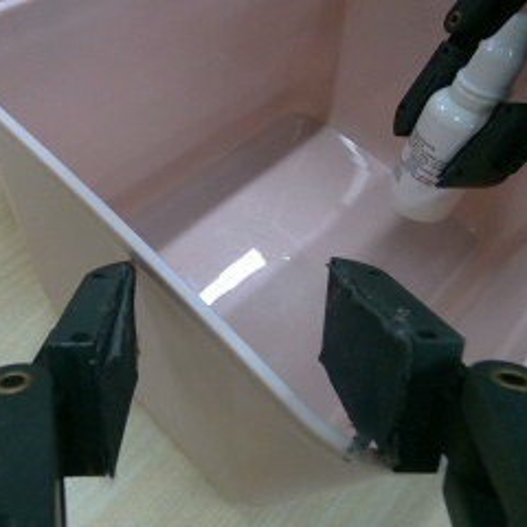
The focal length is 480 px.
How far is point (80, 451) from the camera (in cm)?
7.0
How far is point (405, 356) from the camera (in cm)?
7.0
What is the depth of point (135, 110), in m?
0.202
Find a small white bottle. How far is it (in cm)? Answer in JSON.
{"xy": [460, 106], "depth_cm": 17.7}
